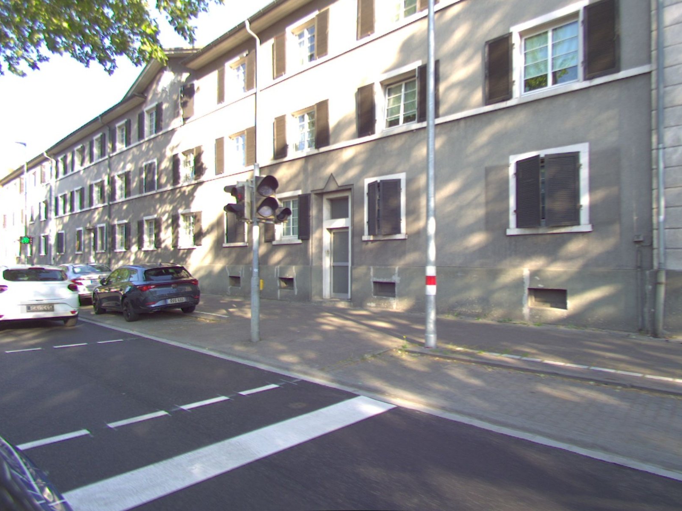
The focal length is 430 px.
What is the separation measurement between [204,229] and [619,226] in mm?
15363

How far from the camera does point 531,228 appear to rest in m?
8.81

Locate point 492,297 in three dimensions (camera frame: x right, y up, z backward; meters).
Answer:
(3.42, -0.92, -9.43)

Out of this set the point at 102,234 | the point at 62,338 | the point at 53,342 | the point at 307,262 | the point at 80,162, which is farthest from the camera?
the point at 80,162

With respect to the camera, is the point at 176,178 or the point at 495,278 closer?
the point at 495,278

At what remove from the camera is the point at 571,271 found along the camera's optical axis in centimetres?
831

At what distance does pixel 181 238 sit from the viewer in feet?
65.4

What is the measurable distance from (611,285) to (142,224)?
2162 centimetres

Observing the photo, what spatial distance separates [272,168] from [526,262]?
371 inches

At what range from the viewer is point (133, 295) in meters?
11.1

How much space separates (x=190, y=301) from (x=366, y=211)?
5.30 meters

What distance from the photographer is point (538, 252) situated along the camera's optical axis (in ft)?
28.8

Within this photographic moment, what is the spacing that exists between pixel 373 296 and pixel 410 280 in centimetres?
134

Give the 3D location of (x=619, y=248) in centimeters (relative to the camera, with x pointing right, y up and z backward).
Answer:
(524, 12, -776)

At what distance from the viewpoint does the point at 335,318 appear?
416 inches

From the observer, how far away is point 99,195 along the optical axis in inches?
1094

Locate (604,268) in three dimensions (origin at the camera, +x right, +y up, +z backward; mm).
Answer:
(5023, -246, -7871)

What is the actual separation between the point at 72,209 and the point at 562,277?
32.5 meters

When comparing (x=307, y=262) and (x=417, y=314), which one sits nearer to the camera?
(x=417, y=314)

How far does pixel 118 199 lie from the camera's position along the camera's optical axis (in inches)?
1002

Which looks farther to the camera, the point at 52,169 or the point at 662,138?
the point at 52,169

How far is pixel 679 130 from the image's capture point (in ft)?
23.1

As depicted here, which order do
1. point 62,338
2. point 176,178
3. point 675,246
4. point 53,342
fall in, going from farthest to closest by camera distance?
point 176,178
point 62,338
point 53,342
point 675,246
